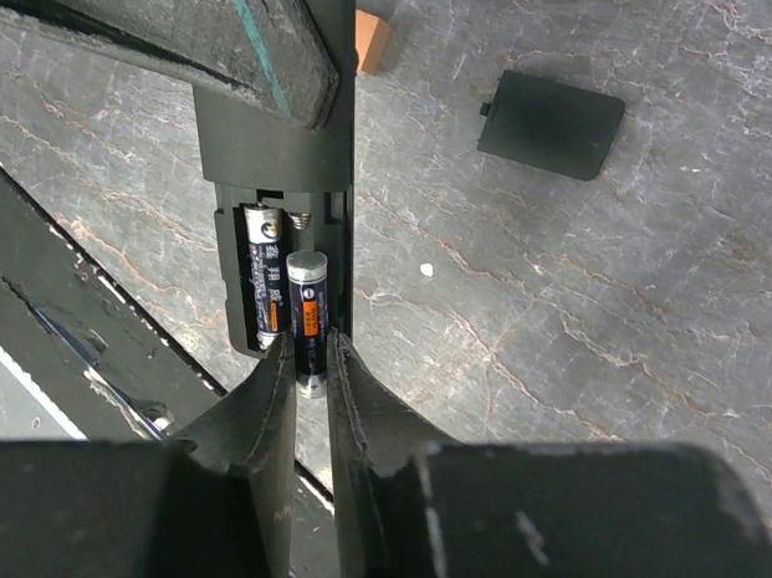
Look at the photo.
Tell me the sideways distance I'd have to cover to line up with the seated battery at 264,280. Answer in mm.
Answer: 13 mm to the left
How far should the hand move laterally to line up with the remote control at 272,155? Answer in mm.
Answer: 9 mm to the left
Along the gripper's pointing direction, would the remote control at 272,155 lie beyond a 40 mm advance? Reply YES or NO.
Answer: NO
